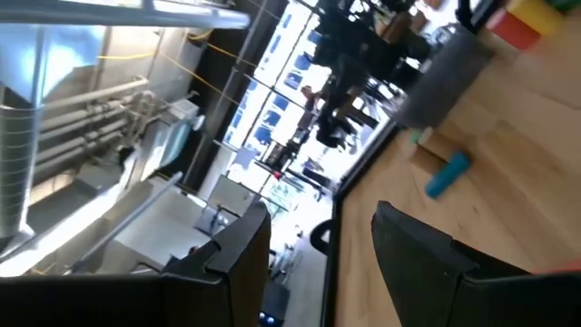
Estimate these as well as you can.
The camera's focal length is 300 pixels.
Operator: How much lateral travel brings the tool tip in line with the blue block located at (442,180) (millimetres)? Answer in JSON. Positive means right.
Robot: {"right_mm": 190}
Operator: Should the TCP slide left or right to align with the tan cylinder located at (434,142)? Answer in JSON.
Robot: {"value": "right"}
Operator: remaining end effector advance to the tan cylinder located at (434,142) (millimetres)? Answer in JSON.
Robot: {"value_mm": 312}
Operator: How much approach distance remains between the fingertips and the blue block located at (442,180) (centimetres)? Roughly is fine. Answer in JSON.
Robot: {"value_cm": 27}
